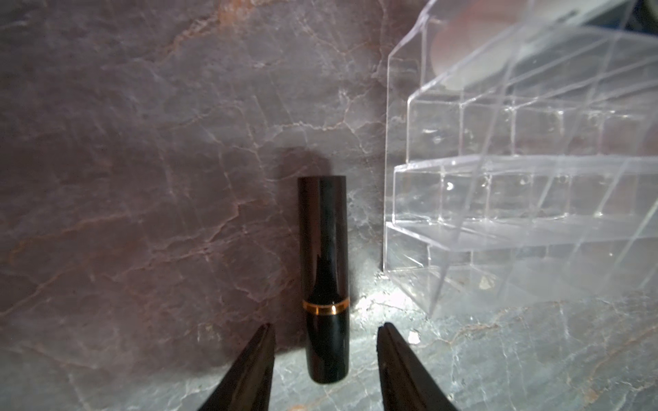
Only counting the approach direction, the black lipstick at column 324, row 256 is forward of the fingertip plane by 8 mm.
To center the black lipstick on the tool axis, the gripper moves 1 mm left and 32 mm up.
